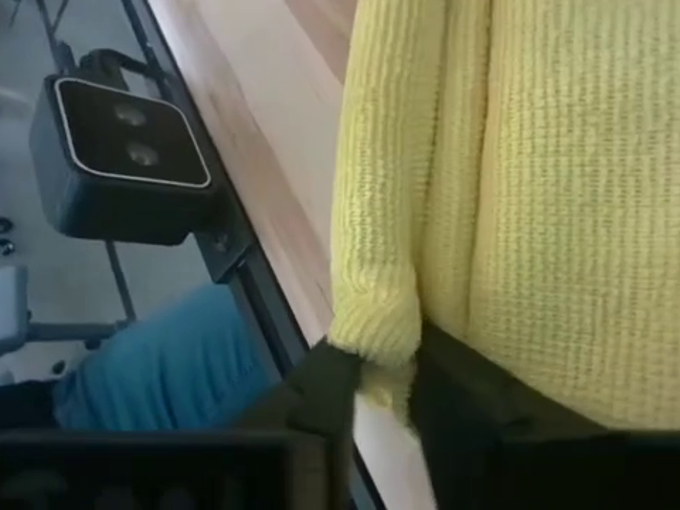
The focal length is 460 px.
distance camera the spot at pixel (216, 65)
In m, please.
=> Measured from the camera, the spot at pixel (216, 65) is 0.168 meters away.
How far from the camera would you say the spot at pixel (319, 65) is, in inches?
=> Looking through the camera, the spot at pixel (319, 65) is about 5.4 inches away.
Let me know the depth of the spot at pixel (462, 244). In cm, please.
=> The range from the camera to the spot at pixel (462, 244) is 10.2 centimeters.
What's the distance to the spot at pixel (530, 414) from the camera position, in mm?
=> Relative to the camera, the spot at pixel (530, 414) sits at a depth of 62 millimeters.
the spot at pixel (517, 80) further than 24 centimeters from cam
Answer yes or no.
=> No
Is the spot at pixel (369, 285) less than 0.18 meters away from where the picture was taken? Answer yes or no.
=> Yes
